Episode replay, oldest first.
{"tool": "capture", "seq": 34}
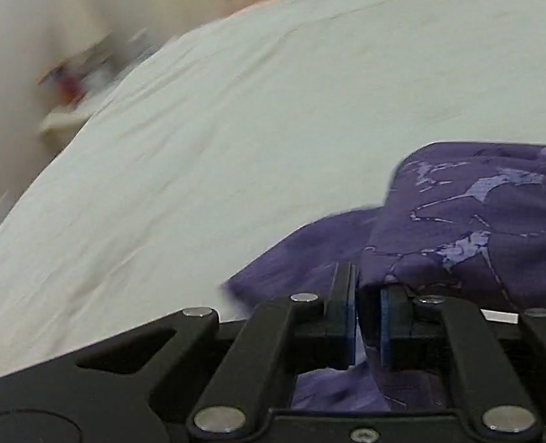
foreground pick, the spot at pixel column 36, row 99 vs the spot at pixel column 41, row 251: the spot at pixel column 41, row 251
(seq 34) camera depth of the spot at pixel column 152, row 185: 867 mm
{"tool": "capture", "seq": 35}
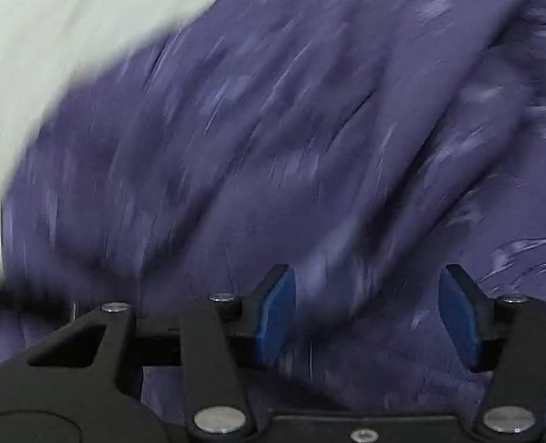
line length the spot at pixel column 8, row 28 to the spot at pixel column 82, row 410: 725 mm
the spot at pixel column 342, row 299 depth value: 168 mm
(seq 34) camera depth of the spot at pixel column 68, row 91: 1785 mm
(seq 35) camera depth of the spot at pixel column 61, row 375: 72 mm
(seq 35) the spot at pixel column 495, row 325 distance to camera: 91 mm
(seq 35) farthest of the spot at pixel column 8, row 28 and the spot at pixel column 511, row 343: the spot at pixel column 8, row 28
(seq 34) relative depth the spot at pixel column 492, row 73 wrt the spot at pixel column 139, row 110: -465 mm
